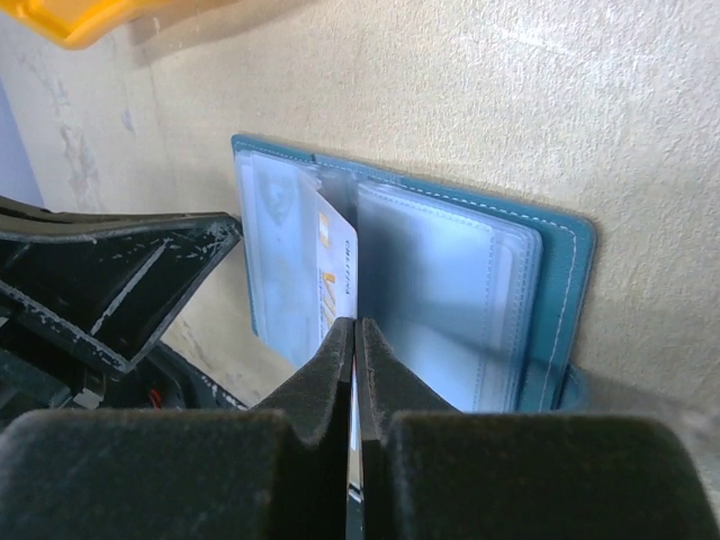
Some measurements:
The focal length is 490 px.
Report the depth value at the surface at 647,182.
0.105 m
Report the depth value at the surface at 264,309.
0.230 m
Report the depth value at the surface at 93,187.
0.399 m
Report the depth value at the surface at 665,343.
0.113 m
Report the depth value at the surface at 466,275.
0.139 m
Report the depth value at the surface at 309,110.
0.177 m
